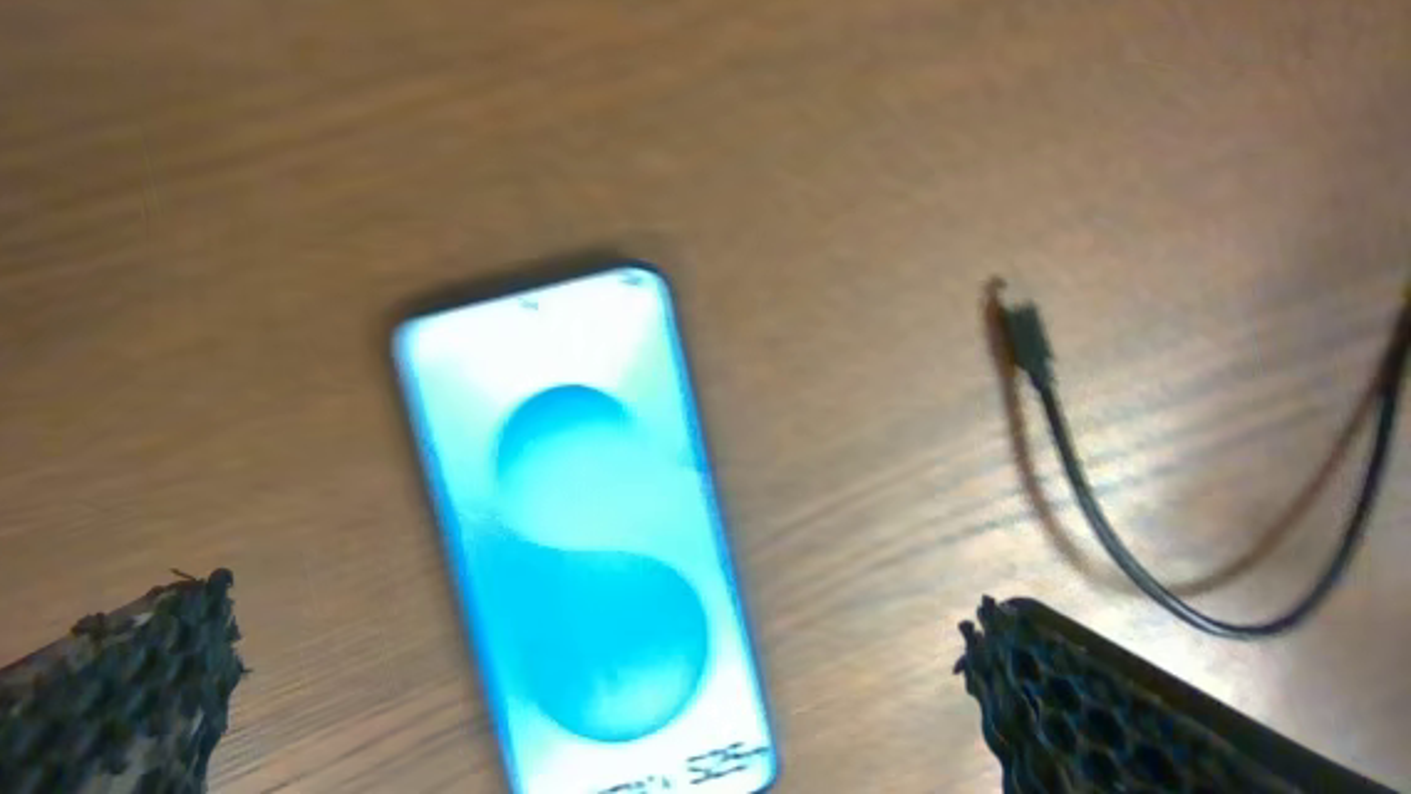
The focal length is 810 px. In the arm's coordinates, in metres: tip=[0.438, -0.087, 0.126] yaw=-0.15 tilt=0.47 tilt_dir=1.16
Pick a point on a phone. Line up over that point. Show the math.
Phone: pixel (544, 373)
Spot straight below the gripper: (555, 467)
Offset right in the image ≈ -0.004 m
Offset up in the image ≈ 0.026 m
Image right, in the arm's axes = (cos(yaw), sin(yaw)) = (cos(-0.15), sin(-0.15)) = (0.989, -0.149)
Image up, in the arm's axes = (-sin(yaw), cos(yaw)) = (0.149, 0.989)
Move = offset right * image right + offset up * image up = -0.004 * (0.989, -0.149) + 0.026 * (0.149, 0.989) = (0.000, 0.026) m
Goal = tip + move = (0.438, -0.087) + (0.000, 0.026) = (0.438, -0.061) m
Distance to move = sqrt(0.000^2 + 0.026^2) = 0.026 m
Lined up to begin with (within 0.02 m)? 0.026 >= 0.02, so no
